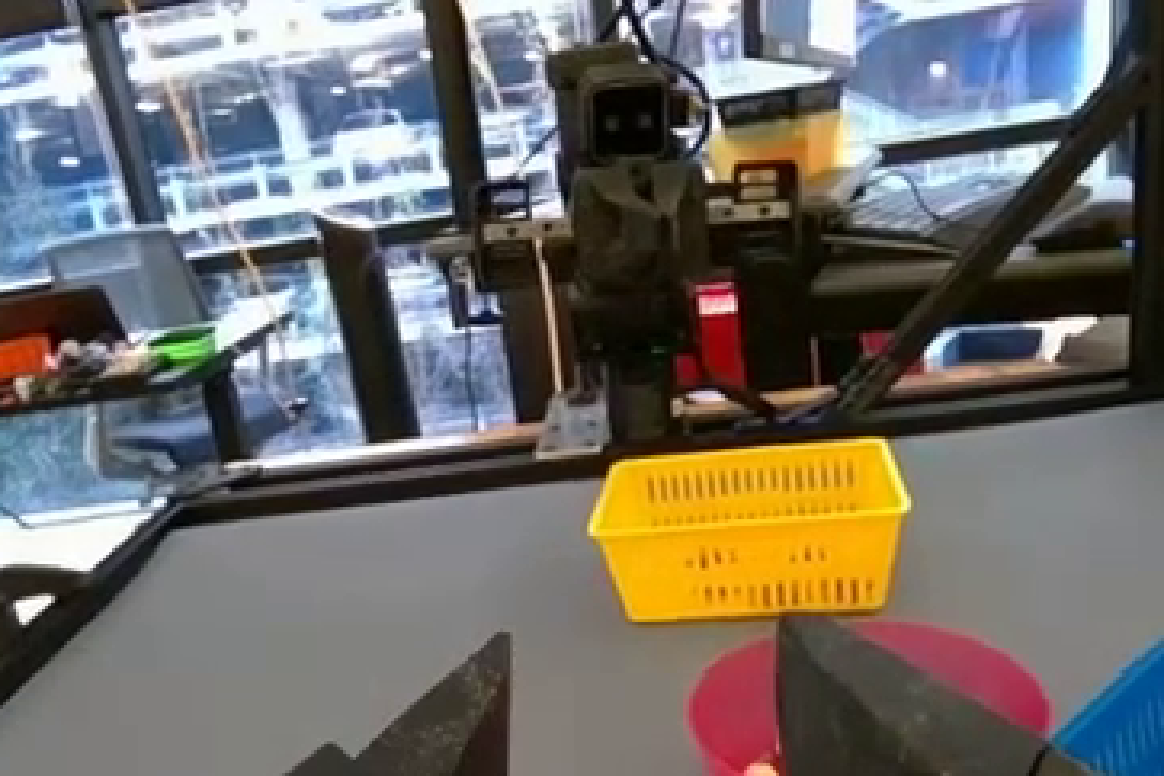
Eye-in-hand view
Does the yellow basket at (748, 530) come in narrower than 12 in? True or false? -> True.
On the screen, to get to the pink bowl at (732, 707), which vertical direction does the yellow basket at (748, 530) need to take? -> down
